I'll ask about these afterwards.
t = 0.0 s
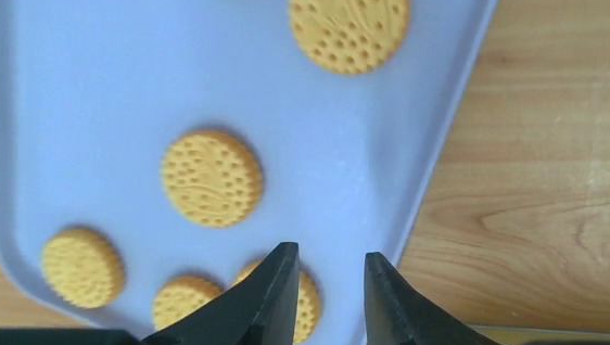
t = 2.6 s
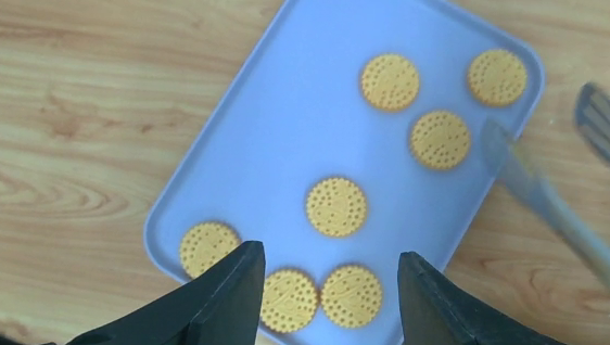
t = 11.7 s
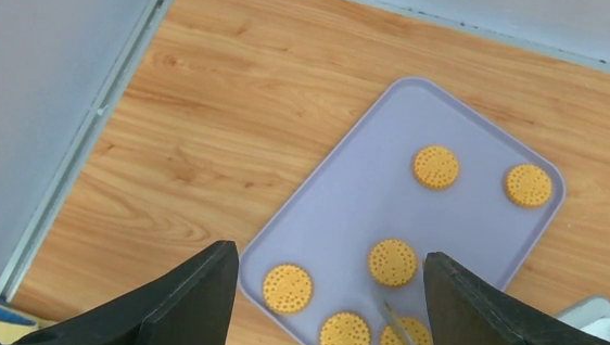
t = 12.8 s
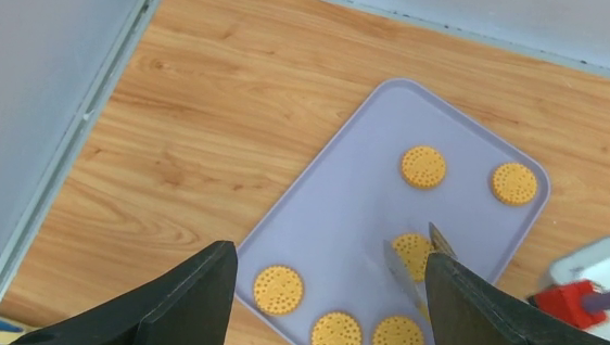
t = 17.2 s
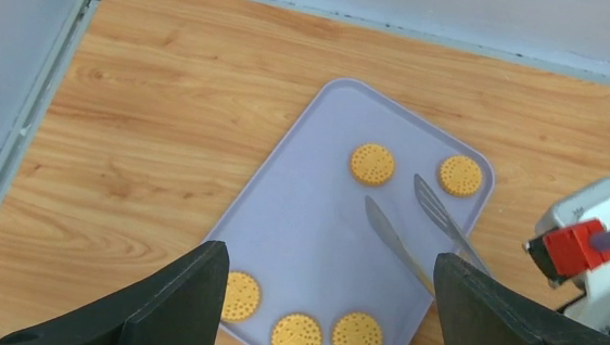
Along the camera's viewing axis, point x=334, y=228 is 484 millimetres out.
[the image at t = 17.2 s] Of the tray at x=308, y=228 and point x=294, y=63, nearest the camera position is the tray at x=308, y=228.
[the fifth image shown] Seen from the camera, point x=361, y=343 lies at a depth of 431 millimetres.
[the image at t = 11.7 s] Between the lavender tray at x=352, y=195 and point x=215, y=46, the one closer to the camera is the lavender tray at x=352, y=195.
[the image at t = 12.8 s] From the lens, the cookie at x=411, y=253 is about 465 millimetres away.
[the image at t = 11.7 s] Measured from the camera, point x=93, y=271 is 471 millimetres away.
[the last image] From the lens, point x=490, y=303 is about 95 millimetres away.
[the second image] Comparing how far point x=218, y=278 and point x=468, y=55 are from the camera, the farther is point x=468, y=55.
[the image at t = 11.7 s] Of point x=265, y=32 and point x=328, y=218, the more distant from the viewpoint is point x=265, y=32.
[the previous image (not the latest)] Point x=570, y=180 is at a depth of 497 millimetres.
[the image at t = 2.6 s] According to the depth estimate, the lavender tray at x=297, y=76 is 398 millimetres from the camera.
